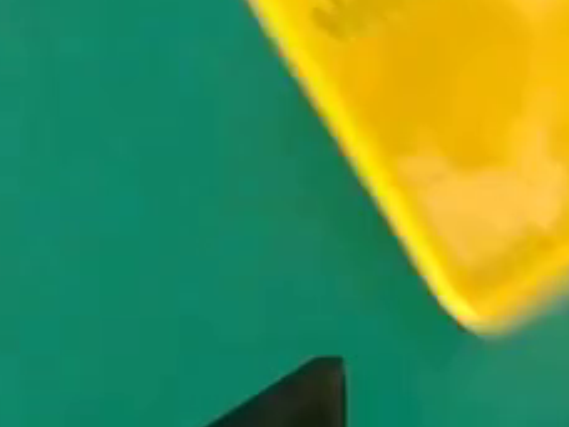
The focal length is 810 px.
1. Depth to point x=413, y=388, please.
24.8 cm.
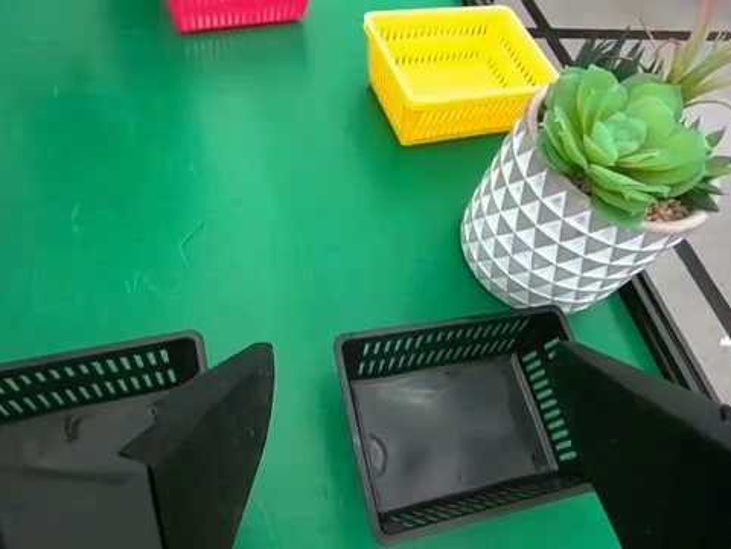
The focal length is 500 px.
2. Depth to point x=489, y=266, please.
36.2 cm.
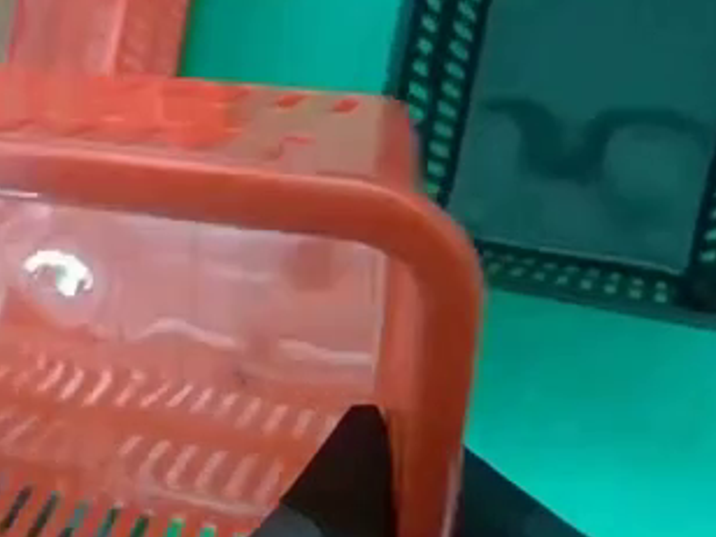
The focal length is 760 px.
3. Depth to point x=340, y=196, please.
6.3 cm.
